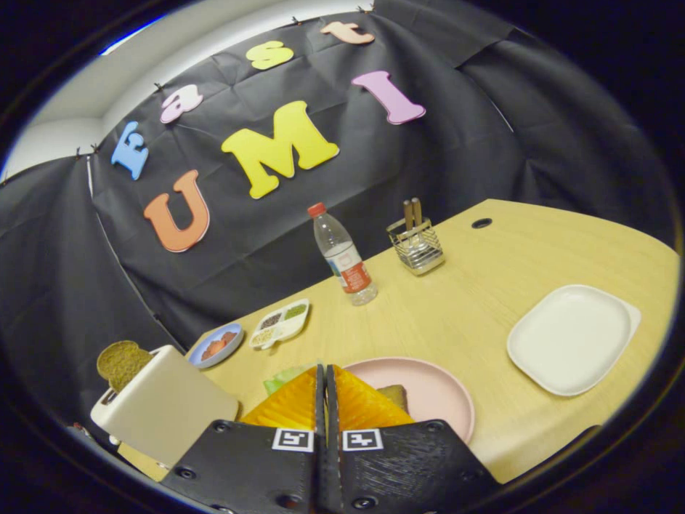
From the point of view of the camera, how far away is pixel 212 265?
30.56 inches

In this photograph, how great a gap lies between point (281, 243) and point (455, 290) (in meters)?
0.593

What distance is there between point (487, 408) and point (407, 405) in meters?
0.083

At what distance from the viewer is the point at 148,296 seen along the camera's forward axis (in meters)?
0.742

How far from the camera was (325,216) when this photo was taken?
0.417m

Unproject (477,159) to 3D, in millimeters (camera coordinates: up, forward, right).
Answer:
(416, 685, 502)

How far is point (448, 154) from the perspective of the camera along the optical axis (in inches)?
27.47

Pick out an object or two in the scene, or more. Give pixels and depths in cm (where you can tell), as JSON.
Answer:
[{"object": "toaster", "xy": [168, 415]}, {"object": "slice", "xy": [121, 363]}, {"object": "pink plate", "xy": [438, 393], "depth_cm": 17.3}, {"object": "bread", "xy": [394, 395], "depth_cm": 18.8}, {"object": "counter", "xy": [481, 302], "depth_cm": 28.2}]

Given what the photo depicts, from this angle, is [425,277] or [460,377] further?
[425,277]

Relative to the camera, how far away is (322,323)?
460 millimetres

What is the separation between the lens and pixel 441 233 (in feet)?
1.996

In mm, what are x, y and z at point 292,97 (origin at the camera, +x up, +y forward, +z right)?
(673, 646, -177)

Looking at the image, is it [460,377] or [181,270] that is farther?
[181,270]

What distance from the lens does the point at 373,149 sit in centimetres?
70.7

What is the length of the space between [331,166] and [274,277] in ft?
1.583

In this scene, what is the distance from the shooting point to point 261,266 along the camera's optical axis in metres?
0.791

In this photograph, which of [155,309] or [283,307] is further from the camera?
[155,309]

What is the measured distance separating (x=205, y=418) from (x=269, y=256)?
0.649 metres
